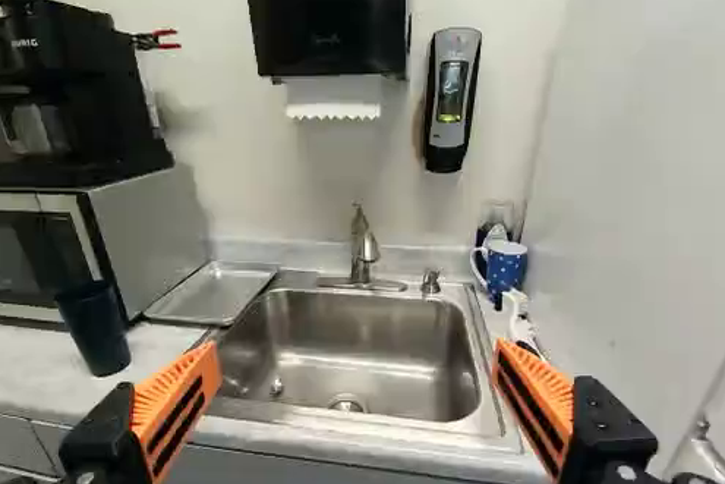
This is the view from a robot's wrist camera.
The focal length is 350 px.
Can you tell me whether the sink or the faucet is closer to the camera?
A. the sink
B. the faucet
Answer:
B
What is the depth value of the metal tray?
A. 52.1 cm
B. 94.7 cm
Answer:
B
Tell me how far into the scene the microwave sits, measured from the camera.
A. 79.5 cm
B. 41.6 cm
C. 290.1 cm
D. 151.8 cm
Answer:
A
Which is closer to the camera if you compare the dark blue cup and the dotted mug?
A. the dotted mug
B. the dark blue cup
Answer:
B
